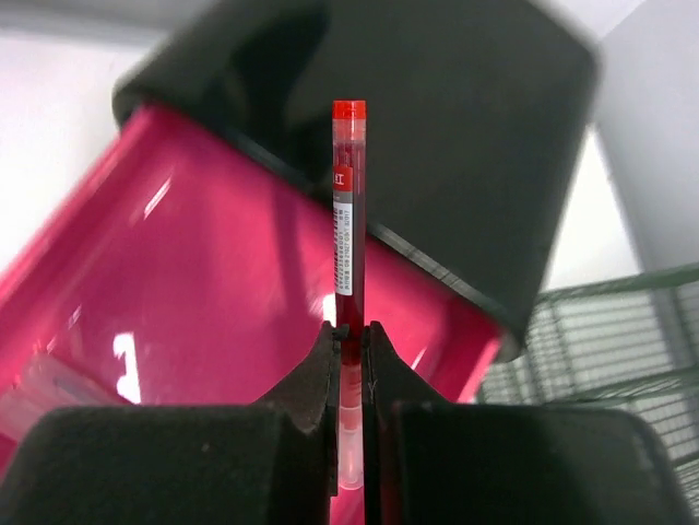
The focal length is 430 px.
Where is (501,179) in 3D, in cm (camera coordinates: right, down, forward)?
(6.3, -3.7, 18.5)

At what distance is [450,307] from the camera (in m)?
0.195

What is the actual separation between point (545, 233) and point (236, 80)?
0.465 ft

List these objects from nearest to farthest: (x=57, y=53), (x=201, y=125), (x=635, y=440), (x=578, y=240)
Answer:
(x=635, y=440) → (x=201, y=125) → (x=57, y=53) → (x=578, y=240)

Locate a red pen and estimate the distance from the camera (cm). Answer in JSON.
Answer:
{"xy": [347, 197], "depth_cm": 12.0}

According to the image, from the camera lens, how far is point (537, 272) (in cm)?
18.2

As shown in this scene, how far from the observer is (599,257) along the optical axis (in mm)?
460

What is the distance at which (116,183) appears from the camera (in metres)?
0.154

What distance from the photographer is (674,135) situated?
494mm

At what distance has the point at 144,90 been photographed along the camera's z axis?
0.146 meters

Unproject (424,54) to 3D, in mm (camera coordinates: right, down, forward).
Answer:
(31, -93, 188)

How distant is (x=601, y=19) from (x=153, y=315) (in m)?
0.613

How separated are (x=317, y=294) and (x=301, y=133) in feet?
0.230

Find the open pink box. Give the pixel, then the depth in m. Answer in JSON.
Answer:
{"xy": [197, 284], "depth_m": 0.180}

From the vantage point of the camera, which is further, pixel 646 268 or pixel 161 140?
pixel 646 268

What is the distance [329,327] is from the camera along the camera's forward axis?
0.454 ft

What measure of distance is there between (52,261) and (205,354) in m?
0.066

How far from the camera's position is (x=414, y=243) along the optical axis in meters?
0.159

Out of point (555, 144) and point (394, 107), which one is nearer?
point (394, 107)
